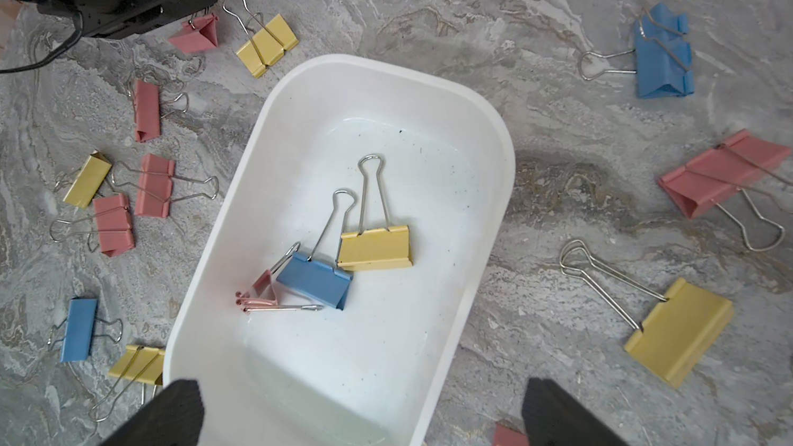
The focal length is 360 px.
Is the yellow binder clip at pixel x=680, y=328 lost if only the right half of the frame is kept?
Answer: No.
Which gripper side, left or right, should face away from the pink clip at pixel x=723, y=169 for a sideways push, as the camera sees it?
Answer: Left.
